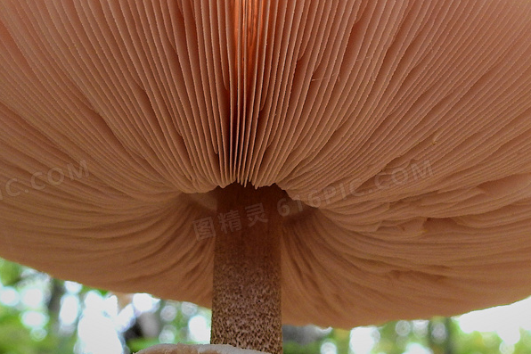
Prompt: Give me the depth of the large mushroom cap.
Response: 145 mm

Prompt: How much distance separates the camera from the spot at (68, 82)?
Response: 143 mm

Prompt: Could you estimate how far the mushroom stem is from the camera?
Response: 174 mm

Prompt: If I drew a straight line from the large mushroom cap at pixel (267, 73) to the mushroom stem at pixel (248, 267), how long would it be?
Response: 53 mm

Prompt: Find the distance between the spot at (528, 119) and the camera.
Response: 151 mm

